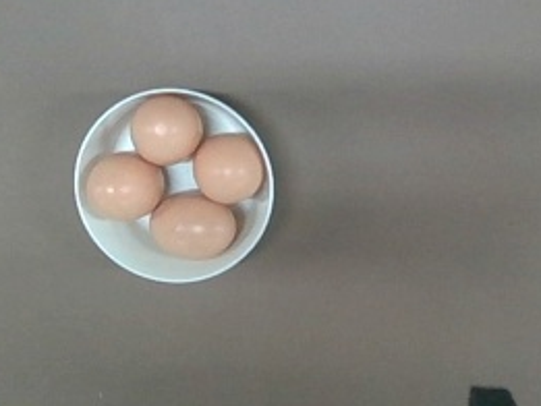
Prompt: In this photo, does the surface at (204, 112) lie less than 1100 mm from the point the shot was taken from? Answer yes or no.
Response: Yes.

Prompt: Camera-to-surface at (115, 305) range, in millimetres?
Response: About 552 mm.

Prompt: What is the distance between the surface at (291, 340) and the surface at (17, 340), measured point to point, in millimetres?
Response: Around 187 mm, point to point.

